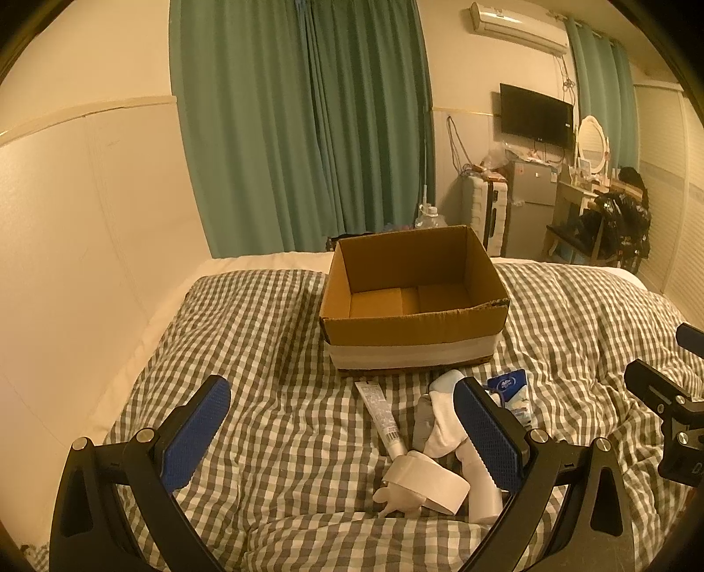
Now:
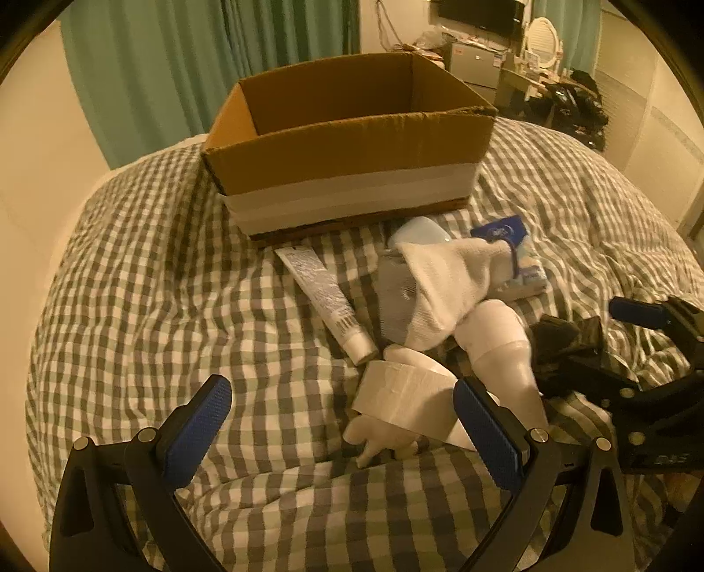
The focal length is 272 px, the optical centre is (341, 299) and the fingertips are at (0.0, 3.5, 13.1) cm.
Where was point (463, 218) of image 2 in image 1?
[485, 370]
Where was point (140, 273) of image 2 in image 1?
[252, 372]
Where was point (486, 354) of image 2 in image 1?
[470, 464]
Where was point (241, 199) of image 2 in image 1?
[338, 348]
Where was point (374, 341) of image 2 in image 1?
[407, 448]
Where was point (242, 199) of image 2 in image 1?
[338, 349]
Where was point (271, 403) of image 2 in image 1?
[336, 473]
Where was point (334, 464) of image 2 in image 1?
[366, 514]
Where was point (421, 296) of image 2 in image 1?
[436, 426]
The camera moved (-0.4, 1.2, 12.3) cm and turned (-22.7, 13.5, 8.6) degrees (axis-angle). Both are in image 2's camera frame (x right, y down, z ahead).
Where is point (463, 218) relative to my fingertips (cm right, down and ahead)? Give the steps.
In image 1: (485, 370)
Lens distortion: too large to triangulate
Depth ≈ 22.9 cm
Right of the camera ≈ 11.5 cm
Down from the camera ≈ -7.7 cm
Offset = (right, down, depth) - fingertips = (11.5, -7.7, 22.9) - (0.0, 3.5, 13.1) = (11.5, -11.2, 9.8) cm
Would the fingertips close on that exact spot? no
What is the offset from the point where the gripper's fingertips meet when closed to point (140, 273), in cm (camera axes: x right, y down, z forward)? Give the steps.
In image 1: (252, 372)
Lens distortion: too large to triangulate
Depth ≈ 21.1 cm
Right of the camera ≈ -19.7 cm
Down from the camera ≈ -2.5 cm
Offset = (right, down, depth) - fingertips = (-19.7, -2.5, 21.1) - (0.0, 3.5, 13.1) = (-19.7, -6.0, 8.0) cm
Would the fingertips close on that exact spot? no
